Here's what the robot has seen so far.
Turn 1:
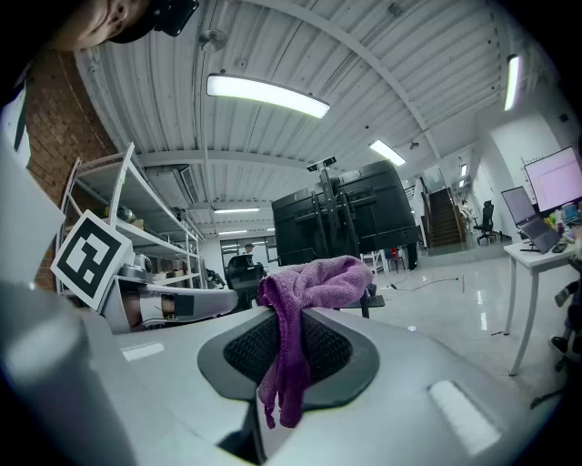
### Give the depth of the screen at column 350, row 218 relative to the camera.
0.90 m

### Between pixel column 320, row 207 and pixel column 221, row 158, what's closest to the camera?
pixel column 320, row 207

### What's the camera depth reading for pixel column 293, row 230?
1.26 m

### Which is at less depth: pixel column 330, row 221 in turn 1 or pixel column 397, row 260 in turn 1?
pixel column 330, row 221 in turn 1

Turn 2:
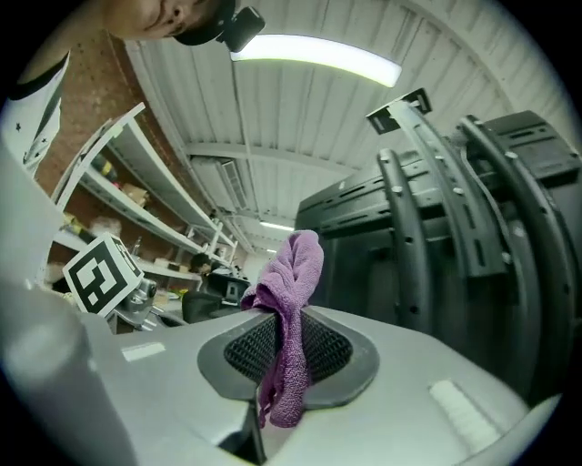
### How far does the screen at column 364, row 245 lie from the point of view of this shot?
0.34 m

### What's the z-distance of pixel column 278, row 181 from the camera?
2.37 m

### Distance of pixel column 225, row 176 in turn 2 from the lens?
2.06 m

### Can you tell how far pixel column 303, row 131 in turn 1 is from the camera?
1.85 m

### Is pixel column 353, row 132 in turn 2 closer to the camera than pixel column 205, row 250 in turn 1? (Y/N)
Y

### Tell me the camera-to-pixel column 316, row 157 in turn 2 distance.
1.76 m

